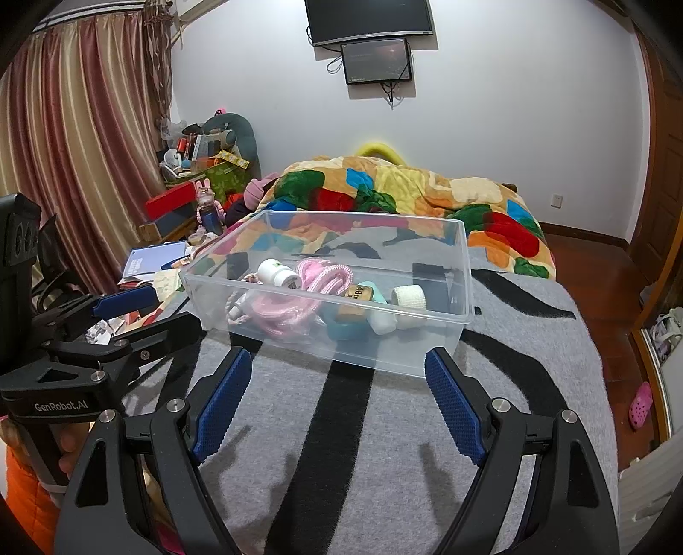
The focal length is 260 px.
nearer the camera, the surface at (110,262) or the surface at (436,436): the surface at (436,436)
distance the surface at (247,164) to the surface at (436,436): 186 centimeters
depth gap the surface at (119,216) vs the surface at (496,210): 66 centimeters
Euclidean the surface at (496,210)–the surface at (178,98): 247 centimeters
the surface at (178,98) vs the surface at (346,192) nearer: the surface at (346,192)
